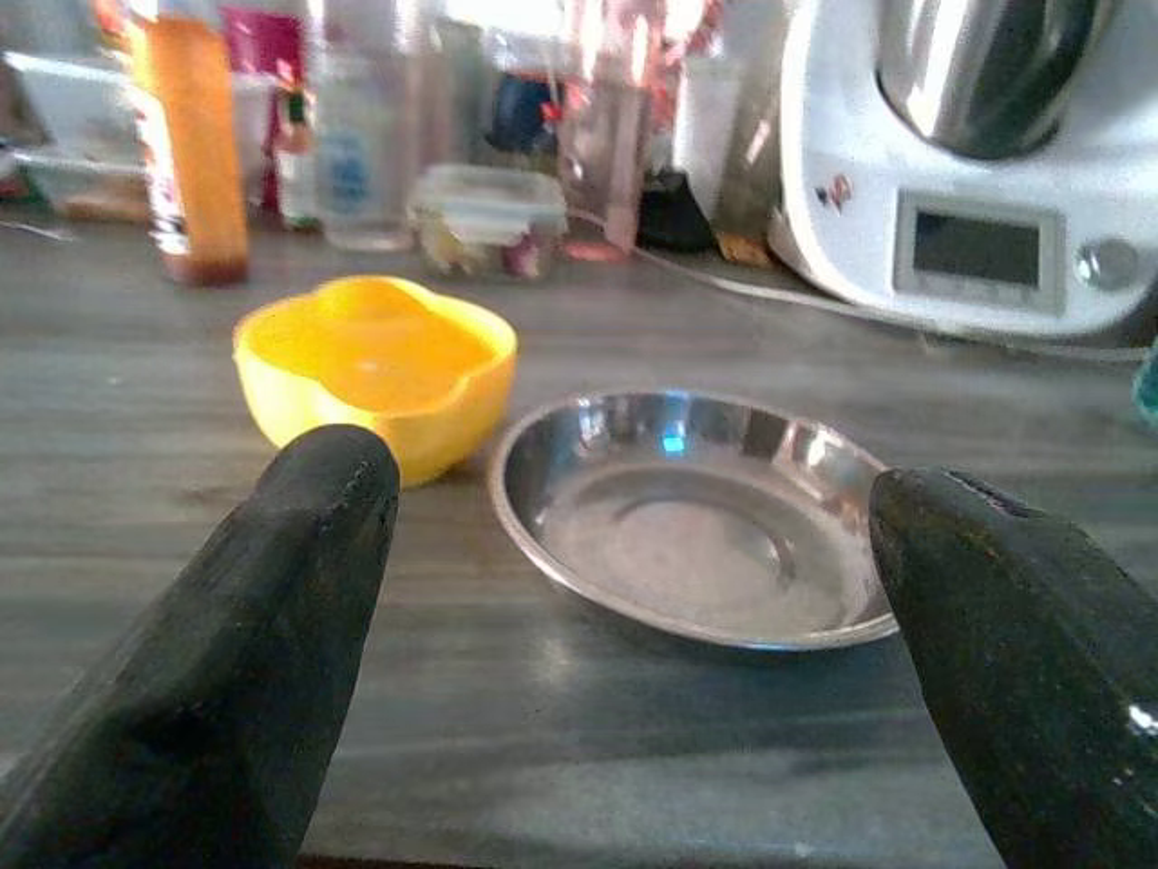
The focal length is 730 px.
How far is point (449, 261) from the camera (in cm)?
52.3
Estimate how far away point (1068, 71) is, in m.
0.47
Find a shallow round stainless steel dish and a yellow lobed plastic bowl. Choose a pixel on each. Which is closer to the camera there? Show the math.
Shallow round stainless steel dish: pixel (699, 520), depth ≈ 28.5 cm
Yellow lobed plastic bowl: pixel (375, 368), depth ≈ 32.4 cm
Depths: 28.5 < 32.4
Closer to the camera: shallow round stainless steel dish
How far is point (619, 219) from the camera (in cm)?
64.7
